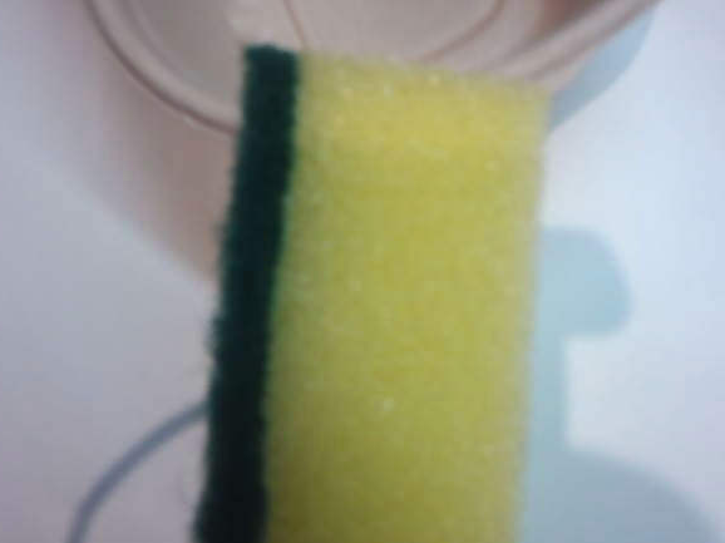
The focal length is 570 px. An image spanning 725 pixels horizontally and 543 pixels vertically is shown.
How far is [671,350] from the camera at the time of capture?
13.0cm

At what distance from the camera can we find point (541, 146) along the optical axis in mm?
138

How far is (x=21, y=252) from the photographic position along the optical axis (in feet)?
0.511

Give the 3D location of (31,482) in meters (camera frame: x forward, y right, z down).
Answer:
(0.148, -0.084, 0.054)

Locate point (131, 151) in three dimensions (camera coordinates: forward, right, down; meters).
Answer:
(0.155, -0.062, -0.032)

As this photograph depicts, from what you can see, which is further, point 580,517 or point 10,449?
point 10,449

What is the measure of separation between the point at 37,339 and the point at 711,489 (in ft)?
0.550

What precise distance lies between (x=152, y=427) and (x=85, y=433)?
1.8cm

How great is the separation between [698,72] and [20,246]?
7.02 inches

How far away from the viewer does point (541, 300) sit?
135mm

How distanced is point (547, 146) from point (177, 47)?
101mm

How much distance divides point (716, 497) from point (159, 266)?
143 millimetres

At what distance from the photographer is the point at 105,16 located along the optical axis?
16.0 centimetres

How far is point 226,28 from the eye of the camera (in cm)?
15.4

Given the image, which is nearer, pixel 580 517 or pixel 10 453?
pixel 580 517

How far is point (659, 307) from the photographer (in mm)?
131

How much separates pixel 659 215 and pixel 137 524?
14.7 cm

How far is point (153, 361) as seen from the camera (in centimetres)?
14.7

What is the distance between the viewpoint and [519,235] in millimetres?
135

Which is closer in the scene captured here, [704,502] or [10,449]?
[704,502]

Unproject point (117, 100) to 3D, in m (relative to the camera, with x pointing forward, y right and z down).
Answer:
(0.157, -0.067, -0.046)
